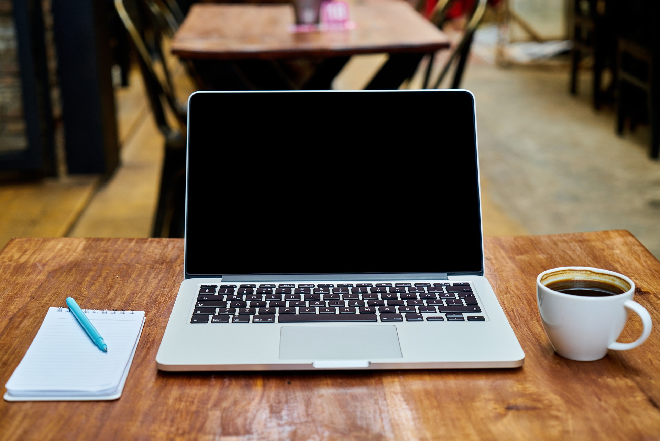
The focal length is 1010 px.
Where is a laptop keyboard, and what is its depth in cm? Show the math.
Pixel: (337, 301)
Edges: (196, 303), (477, 301)
Apparent size = √((477 - 196)² + (303 - 301)²) = 281 px
True size ≈ 27.6 cm
Distance = focal length × true size / apparent size = 1010 × 27.6 / 281 = 99.2 cm
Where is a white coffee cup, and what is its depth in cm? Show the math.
Pixel: (588, 314)
Edges: (536, 299), (650, 332)
Apparent size = √((650 - 536)² + (332 - 299)²) = 119 px
True size ≈ 10.5 cm
Distance = focal length × true size / apparent size = 1010 × 10.5 / 119 = 89.1 cm
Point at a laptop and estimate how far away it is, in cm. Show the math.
Pixel: (335, 235)
Edges: (187, 222), (480, 249)
Apparent size = √((480 - 187)² + (249 - 222)²) = 294 px
True size ≈ 30.4 cm
Distance = focal length × true size / apparent size = 1010 × 30.4 / 294 = 104.4 cm
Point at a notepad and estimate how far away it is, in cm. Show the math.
Pixel: (77, 357)
Edges: (4, 395), (143, 324)
Apparent size = √((143 - 4)² + (395 - 324)²) = 156 px
True size ≈ 13.9 cm
Distance = focal length × true size / apparent size = 1010 × 13.9 / 156 = 90.0 cm
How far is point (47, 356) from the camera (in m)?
0.912
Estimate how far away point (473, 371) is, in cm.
90.8
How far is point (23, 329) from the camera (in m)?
0.970
